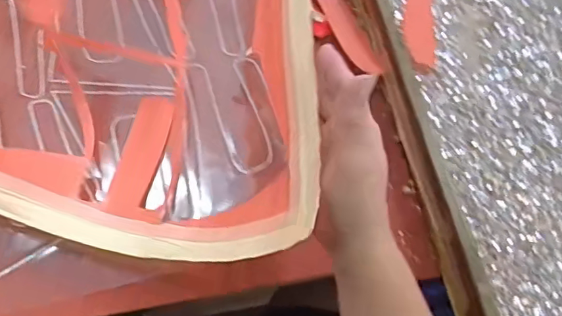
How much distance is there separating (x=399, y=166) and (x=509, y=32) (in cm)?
20.0

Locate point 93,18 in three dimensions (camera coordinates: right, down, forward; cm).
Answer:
(-18.8, -14.0, 47.6)

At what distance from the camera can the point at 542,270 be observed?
452 mm

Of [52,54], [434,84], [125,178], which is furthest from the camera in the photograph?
[434,84]

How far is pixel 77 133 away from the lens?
16.75 inches

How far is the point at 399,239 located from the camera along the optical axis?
1.491ft

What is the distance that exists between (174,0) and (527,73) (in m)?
0.36

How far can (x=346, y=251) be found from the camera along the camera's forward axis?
0.34 m

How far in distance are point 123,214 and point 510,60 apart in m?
0.41

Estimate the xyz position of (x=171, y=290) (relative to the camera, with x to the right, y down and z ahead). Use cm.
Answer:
(-9.4, 11.2, 42.5)

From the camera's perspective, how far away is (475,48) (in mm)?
531

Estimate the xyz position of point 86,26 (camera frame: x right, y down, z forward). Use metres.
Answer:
(-0.193, -0.130, 0.471)

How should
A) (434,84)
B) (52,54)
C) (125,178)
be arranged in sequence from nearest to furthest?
(125,178) → (52,54) → (434,84)

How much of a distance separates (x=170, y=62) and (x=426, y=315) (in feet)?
1.01

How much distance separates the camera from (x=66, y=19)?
0.47 metres

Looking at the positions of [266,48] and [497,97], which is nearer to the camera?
[266,48]

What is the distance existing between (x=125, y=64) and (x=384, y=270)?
0.981ft

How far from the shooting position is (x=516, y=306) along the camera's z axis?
43.9cm

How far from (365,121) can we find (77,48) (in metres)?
0.30

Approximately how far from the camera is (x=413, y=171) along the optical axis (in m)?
0.46

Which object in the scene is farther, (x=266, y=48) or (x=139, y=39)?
(x=139, y=39)

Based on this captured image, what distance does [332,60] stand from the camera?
0.37 m
